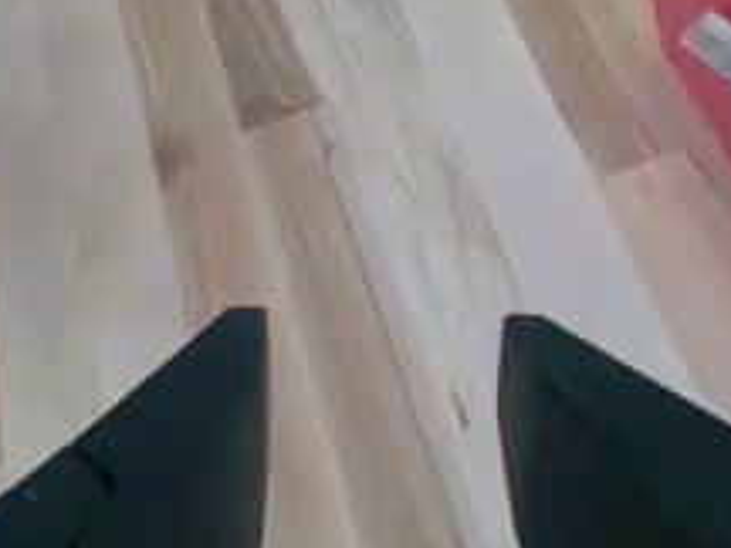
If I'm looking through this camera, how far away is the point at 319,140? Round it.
49 cm.

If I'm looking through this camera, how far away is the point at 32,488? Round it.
7 cm.

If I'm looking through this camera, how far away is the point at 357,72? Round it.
50 cm.

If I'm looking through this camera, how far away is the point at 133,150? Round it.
50 cm.

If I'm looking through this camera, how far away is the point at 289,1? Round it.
52 cm.

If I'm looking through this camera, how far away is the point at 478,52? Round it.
49 cm.

